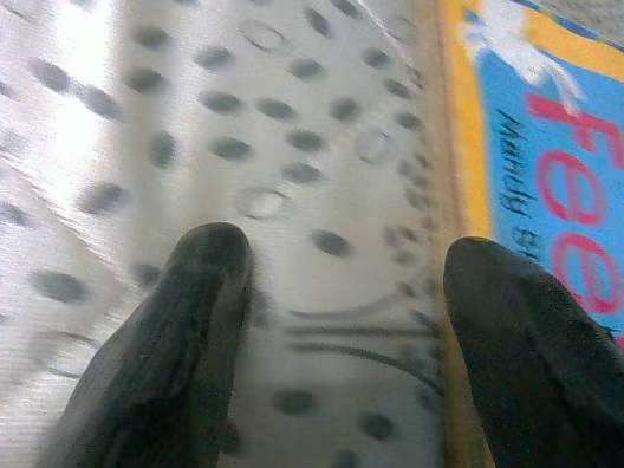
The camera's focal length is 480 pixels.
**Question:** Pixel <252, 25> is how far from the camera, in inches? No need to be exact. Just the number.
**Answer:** 5

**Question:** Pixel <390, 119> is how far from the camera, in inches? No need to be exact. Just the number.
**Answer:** 5

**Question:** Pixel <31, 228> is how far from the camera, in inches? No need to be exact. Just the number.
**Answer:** 4

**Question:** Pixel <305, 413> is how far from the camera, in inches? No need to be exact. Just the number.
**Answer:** 4

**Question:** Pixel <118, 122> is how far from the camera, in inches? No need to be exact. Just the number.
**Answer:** 4

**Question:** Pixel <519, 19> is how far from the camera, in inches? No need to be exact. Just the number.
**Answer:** 6

